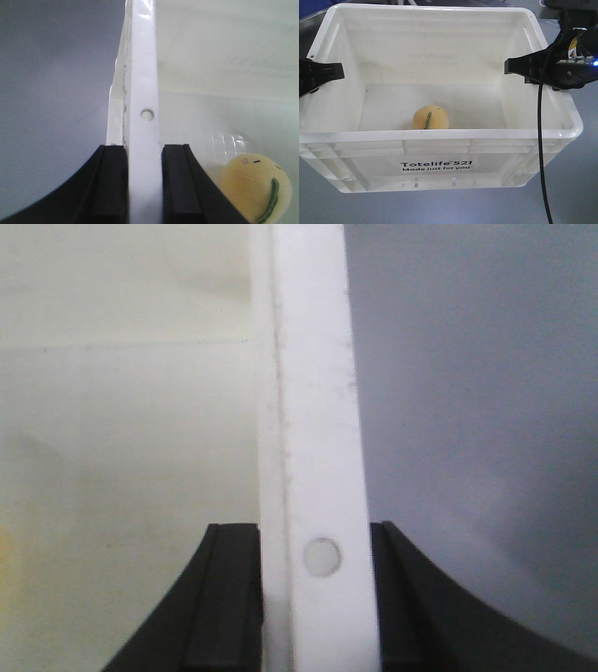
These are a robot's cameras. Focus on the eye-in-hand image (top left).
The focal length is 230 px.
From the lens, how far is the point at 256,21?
238 mm

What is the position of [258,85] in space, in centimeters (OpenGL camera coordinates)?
(18.4, 2.7, -37.4)

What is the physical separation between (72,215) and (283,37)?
282mm

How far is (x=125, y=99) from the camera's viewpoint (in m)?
0.115

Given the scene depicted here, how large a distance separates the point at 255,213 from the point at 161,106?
0.199m

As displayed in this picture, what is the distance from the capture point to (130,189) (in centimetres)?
8.3

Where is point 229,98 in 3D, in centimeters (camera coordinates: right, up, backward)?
(14.3, 0.6, -38.8)

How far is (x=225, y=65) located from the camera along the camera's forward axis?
1.009ft

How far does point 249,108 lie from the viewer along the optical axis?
391 millimetres

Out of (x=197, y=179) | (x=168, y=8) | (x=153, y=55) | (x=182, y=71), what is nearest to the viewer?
(x=197, y=179)

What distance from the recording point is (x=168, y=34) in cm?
23.8

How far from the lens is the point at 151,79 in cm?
10.7

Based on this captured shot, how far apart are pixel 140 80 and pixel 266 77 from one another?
1.061ft

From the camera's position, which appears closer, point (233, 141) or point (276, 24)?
point (276, 24)

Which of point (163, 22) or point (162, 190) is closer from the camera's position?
point (162, 190)

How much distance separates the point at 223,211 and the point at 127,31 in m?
0.114

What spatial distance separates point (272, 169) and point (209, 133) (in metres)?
0.106

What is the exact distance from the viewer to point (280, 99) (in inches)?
15.77

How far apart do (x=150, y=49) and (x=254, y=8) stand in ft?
0.576

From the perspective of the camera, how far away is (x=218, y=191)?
0.247 feet

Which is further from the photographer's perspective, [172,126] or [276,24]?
[172,126]

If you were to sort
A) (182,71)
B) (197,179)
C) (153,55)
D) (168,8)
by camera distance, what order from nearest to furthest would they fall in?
1. (197,179)
2. (153,55)
3. (168,8)
4. (182,71)

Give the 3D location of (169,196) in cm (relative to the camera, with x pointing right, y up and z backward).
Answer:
(0.8, -3.1, -7.5)
